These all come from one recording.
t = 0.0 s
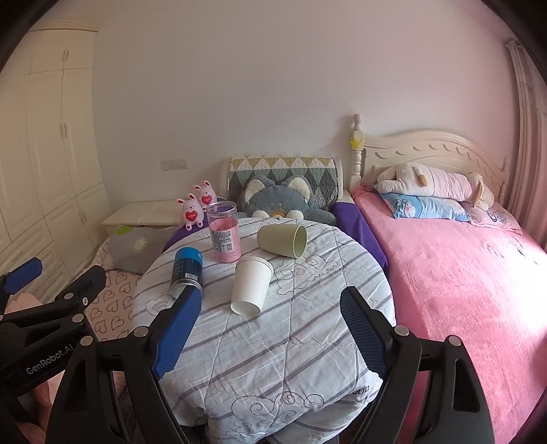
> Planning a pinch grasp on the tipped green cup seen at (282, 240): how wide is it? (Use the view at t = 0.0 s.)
7.6 centimetres.
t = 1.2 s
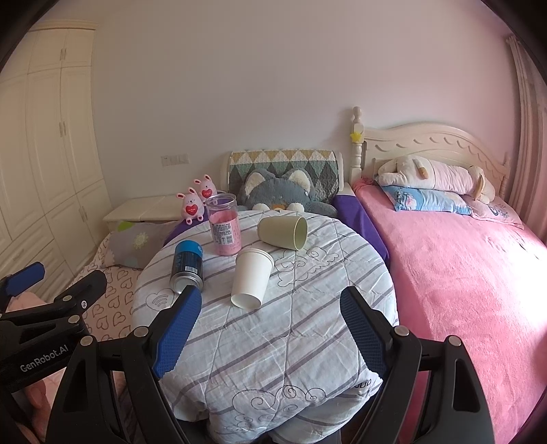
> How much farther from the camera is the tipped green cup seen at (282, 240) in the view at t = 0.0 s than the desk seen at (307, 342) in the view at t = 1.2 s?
18.9 centimetres.
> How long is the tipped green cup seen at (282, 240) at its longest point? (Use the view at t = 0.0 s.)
12.3 centimetres.
